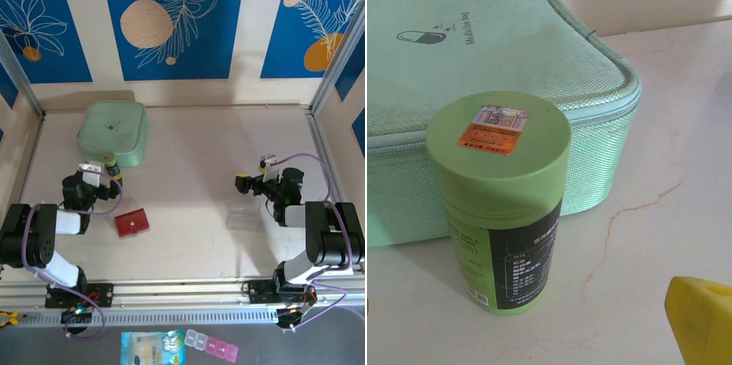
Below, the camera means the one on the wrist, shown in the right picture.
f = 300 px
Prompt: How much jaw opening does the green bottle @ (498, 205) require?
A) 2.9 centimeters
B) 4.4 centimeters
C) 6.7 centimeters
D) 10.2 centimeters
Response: B

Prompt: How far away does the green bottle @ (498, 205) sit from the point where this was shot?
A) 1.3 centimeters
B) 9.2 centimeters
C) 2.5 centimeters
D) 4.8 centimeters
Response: B

